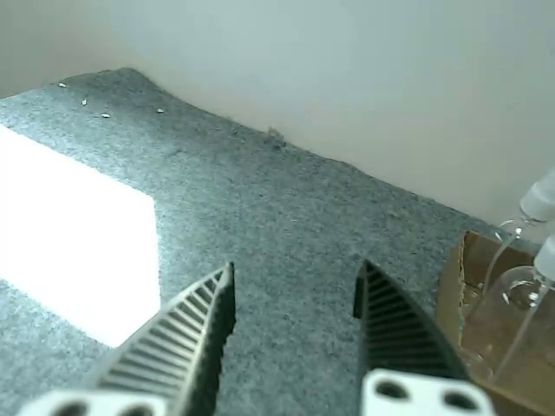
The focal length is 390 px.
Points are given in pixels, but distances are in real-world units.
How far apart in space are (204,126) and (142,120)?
7.7 cm

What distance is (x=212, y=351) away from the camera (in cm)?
9.6

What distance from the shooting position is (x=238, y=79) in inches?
20.24

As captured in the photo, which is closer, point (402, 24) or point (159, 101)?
point (402, 24)

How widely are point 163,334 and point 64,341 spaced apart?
0.198 m

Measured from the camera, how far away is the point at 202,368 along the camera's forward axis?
3.42 inches

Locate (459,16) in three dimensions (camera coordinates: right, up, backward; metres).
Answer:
(0.178, 0.189, -0.382)

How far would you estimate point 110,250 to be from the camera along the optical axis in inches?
12.53

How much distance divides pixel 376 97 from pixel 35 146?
376mm

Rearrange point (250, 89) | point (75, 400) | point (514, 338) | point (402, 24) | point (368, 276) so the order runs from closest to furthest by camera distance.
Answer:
1. point (75, 400)
2. point (368, 276)
3. point (514, 338)
4. point (402, 24)
5. point (250, 89)

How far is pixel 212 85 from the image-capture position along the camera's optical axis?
0.536 metres

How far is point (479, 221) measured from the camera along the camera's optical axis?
468 mm

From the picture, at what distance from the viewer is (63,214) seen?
0.340 m

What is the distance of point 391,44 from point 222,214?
0.836ft

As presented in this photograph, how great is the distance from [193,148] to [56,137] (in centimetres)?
14.7

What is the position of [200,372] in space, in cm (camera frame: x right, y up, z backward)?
(-1.6, -3.5, -8.6)

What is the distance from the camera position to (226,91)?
0.531 m

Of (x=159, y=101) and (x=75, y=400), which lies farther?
(x=159, y=101)

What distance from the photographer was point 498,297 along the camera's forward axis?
245 mm

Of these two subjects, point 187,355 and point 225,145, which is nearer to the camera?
point 187,355

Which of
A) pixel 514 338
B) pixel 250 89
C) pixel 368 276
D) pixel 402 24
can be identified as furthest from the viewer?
pixel 250 89

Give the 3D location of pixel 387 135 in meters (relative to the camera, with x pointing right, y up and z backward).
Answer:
(0.133, 0.089, -0.470)

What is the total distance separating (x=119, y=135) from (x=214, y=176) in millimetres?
129
